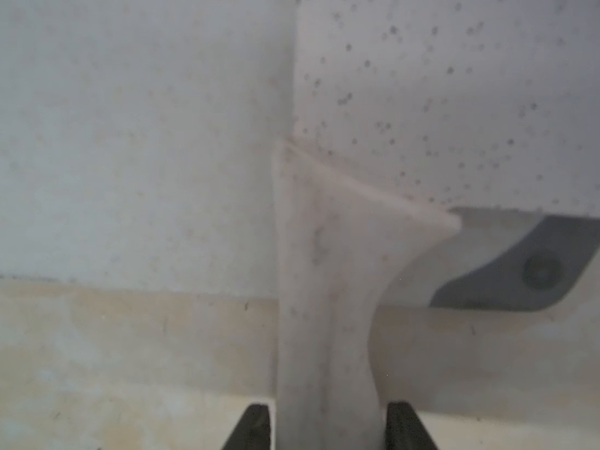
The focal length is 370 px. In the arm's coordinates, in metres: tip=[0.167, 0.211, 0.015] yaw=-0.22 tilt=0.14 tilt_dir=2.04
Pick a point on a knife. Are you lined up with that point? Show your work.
Knife: pixel (477, 21)
Spot straight below the gripper: (330, 401)
Offset right in the picture ≈ 0.024 m
Offset up in the picture ≈ 0.084 m
Picture right, in the arm's axes = (cos(yaw), sin(yaw)) = (cos(-0.22), sin(-0.22)) = (0.976, -0.218)
Picture up, in the arm's axes = (-sin(yaw), cos(yaw)) = (0.218, 0.976)
Move = offset right * picture right + offset up * picture up = 0.024 * (0.976, -0.218) + 0.084 * (0.218, 0.976) = (0.042, 0.077) m
Target = tip + move = (0.167, 0.211) + (0.042, 0.077) = (0.209, 0.288) m
Length of the move = sqrt(0.042^2 + 0.077^2) = 0.088 m
Lined up (within 0.02 m)? 0.088 >= 0.02, so no
